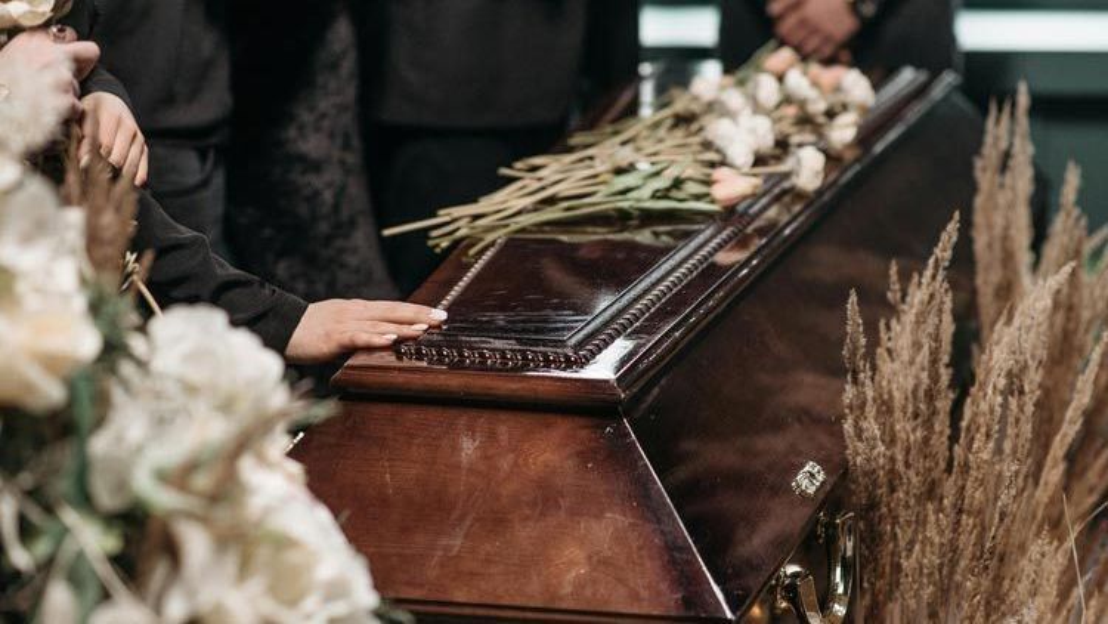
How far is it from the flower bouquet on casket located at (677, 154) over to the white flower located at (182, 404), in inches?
47.7 in
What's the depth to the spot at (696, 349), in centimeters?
195.1 cm
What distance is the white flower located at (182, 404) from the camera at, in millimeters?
1312 mm
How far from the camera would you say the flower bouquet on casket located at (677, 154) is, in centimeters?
245.1 cm
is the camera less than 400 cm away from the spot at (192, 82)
Yes
